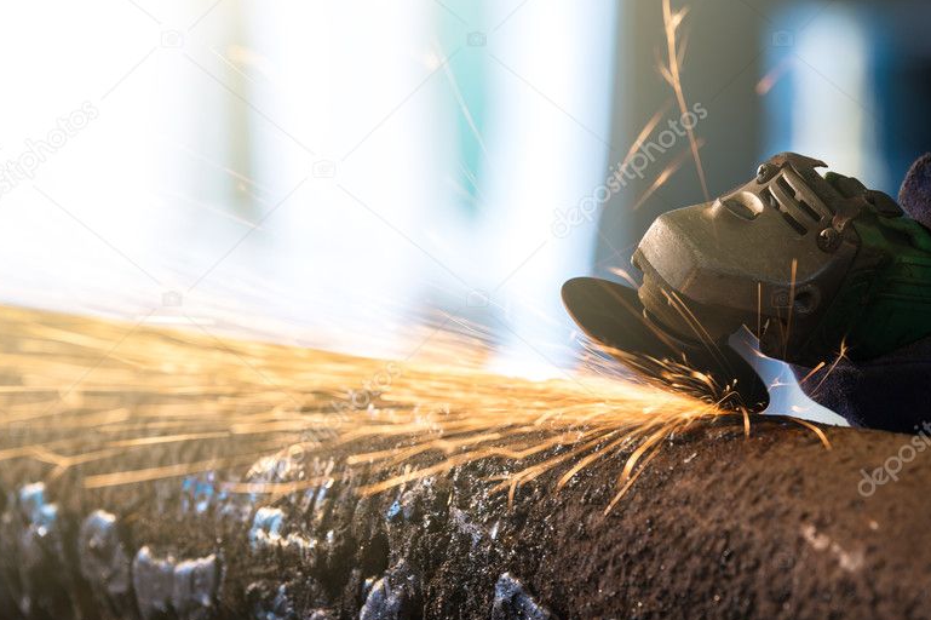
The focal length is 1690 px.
the cutting disc at (657, 346) estimated length (millimeters): 115
sensor-to-cutting disc at (657, 346) distance (millimeters): 832
